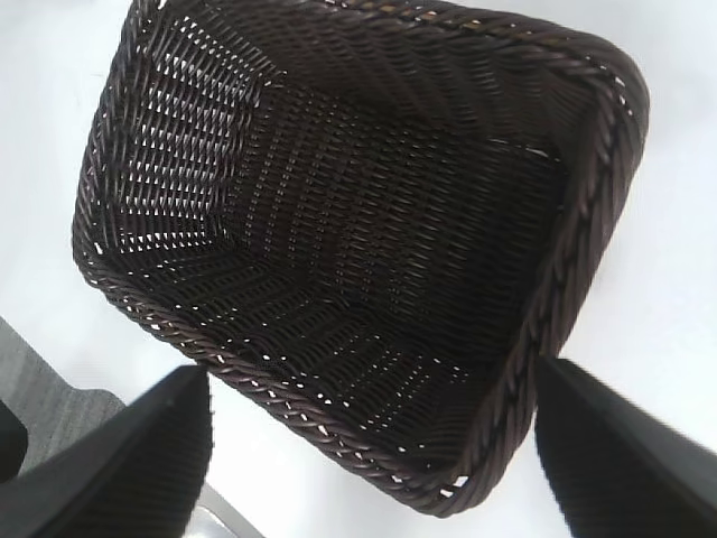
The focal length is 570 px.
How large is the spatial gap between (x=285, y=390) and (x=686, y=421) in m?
0.19

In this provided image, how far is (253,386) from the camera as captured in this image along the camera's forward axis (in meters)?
0.28

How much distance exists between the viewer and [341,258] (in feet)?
1.21

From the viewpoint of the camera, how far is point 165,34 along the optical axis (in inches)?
13.92

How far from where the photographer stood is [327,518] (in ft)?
1.21

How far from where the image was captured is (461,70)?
0.26 m

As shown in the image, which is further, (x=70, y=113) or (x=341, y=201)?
(x=70, y=113)

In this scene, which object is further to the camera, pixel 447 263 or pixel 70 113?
pixel 70 113

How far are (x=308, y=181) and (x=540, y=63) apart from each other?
0.20m

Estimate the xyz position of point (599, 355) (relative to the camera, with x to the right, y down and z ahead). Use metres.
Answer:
(0.121, 0.051, 0.295)

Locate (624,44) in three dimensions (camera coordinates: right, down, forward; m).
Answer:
(0.137, -0.111, 0.303)

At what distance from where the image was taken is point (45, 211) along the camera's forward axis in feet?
1.77

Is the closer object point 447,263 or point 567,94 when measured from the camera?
point 567,94

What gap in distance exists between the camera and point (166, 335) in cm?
31.1

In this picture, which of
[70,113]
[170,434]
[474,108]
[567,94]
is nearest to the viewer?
[170,434]

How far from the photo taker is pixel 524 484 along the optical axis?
1.012ft

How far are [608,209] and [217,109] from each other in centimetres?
28.5

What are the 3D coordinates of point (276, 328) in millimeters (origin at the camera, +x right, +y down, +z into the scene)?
(-49, 41, 324)

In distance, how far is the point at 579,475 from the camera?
0.10m

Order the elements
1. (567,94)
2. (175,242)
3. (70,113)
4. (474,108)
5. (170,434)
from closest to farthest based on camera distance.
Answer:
(170,434)
(567,94)
(474,108)
(175,242)
(70,113)

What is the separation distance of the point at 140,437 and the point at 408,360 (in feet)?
0.80

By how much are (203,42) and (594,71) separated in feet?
0.84

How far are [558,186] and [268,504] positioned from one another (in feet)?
0.91
